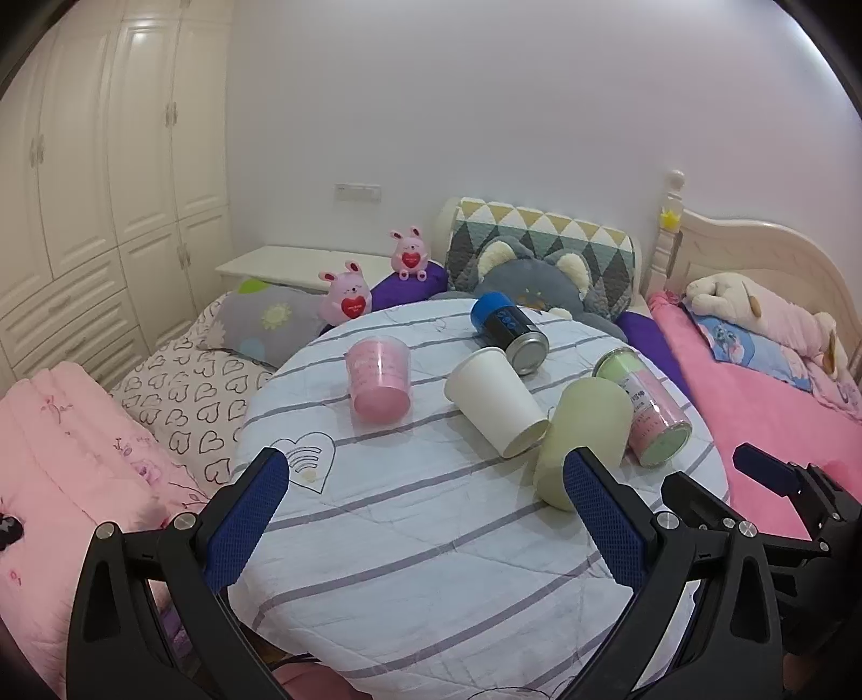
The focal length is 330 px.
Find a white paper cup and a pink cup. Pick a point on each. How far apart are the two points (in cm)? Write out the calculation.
White paper cup: pixel (483, 385), depth ~ 29.0 cm
Pink cup: pixel (378, 363), depth ~ 30.8 cm
Offset in the image plane ~ 9.7 cm
Depth offset = 30.8 - 29.0 = 1.8 cm
Total distance = sqrt(offset in the image plane**2 + depth offset**2) = sqrt(9.7**2 + 1.8**2) = 9.9 cm
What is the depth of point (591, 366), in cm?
41.3
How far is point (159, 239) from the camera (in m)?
1.246
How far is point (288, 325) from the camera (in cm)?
105.4
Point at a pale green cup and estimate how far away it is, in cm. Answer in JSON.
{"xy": [593, 412], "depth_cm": 24.4}
